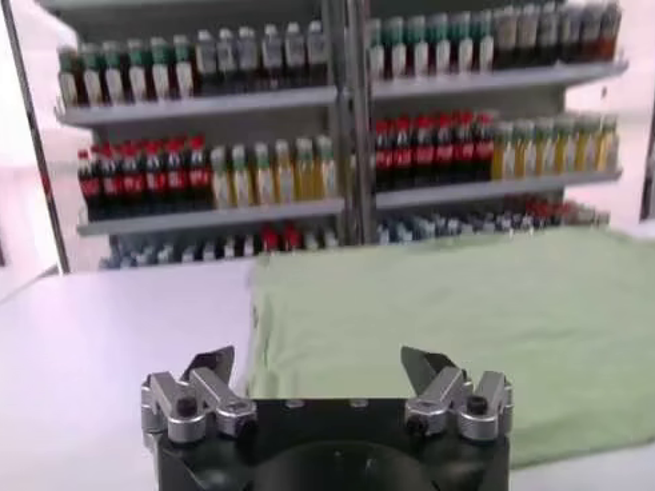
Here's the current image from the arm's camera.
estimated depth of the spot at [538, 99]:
6.1 feet
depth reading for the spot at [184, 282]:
1.9 feet
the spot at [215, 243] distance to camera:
5.4 feet
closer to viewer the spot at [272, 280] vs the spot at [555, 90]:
The spot at [272, 280]
